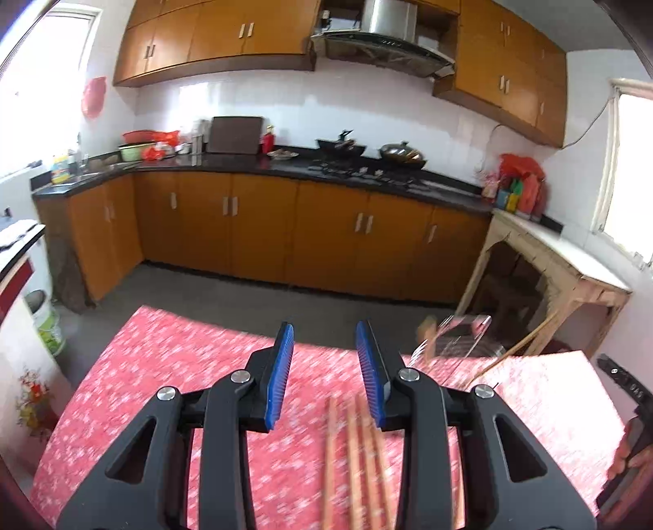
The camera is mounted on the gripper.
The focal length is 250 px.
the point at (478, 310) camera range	1.32 m.
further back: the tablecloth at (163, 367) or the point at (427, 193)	The point at (427, 193).
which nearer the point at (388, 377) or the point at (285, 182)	The point at (388, 377).
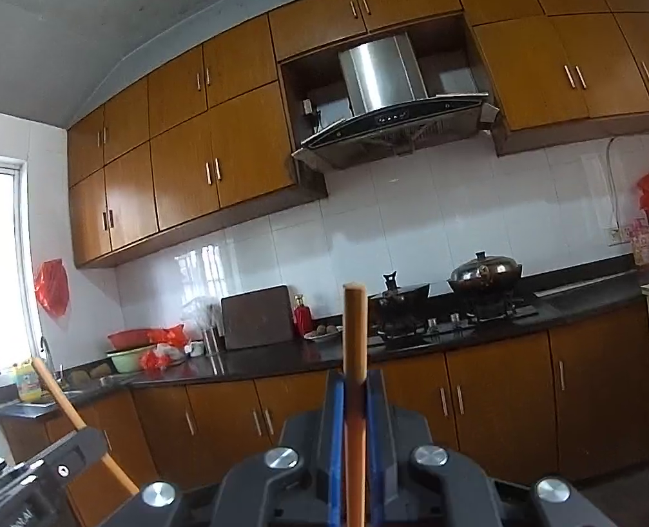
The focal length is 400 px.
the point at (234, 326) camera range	2.11 m.
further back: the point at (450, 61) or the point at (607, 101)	The point at (450, 61).
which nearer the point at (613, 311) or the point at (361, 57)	The point at (613, 311).
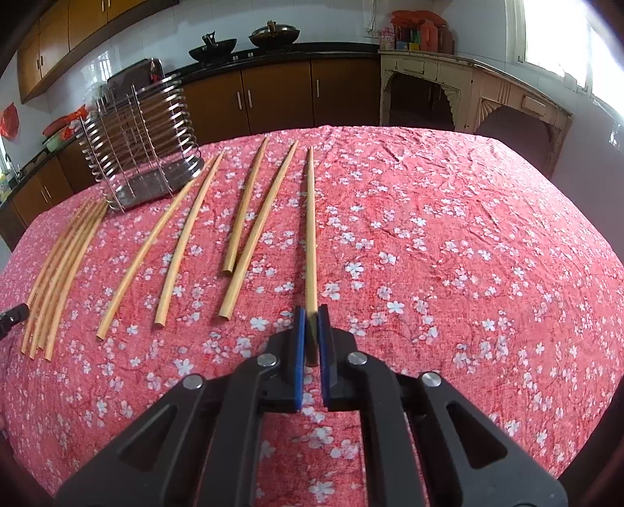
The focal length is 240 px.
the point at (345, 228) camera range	0.18 m.
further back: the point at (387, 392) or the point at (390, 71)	The point at (390, 71).
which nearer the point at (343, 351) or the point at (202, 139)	The point at (343, 351).
